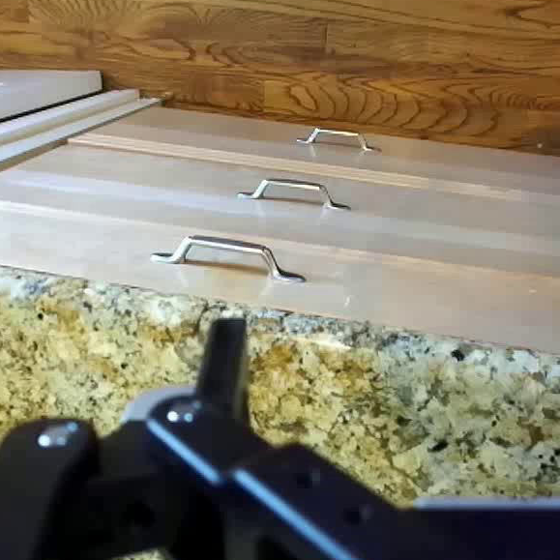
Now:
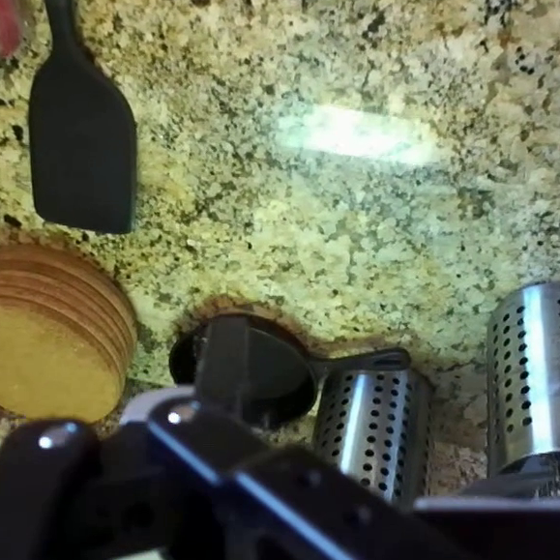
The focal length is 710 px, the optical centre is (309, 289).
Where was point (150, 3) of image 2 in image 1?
hidden
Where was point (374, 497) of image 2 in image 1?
on the gripper
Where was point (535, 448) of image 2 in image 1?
out of view
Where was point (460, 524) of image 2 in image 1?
on the gripper
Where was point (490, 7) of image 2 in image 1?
hidden
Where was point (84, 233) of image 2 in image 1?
out of view
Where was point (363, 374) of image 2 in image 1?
out of view
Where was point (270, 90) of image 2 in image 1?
out of view
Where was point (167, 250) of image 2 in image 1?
out of view
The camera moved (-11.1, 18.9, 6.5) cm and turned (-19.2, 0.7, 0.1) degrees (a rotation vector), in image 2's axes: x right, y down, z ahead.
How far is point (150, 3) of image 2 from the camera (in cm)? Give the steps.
Same point in image 1: hidden, so can't triangulate
Estimated depth ≈ 51.8 cm
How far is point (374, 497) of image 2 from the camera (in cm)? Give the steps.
Same point in image 1: it moves with the camera, so can't triangulate
Estimated depth ≈ 8.8 cm
